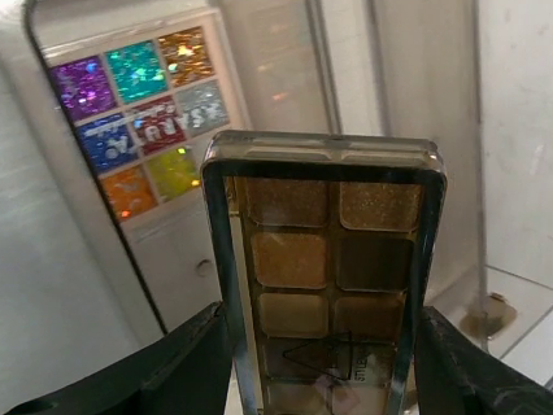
Estimate depth: the brown eyeshadow palette seen at (323, 221). Give it in cm.

11.6 centimetres from the camera.

Work out how far the pink multicolour palette seen at (139, 100) is from the camera's viewpoint. Give it in cm.

Roughly 17.9 centimetres.

Please work out how wide the pink multicolour palette seen at (139, 100) is. Give it in cm.

Roughly 5.6 centimetres.

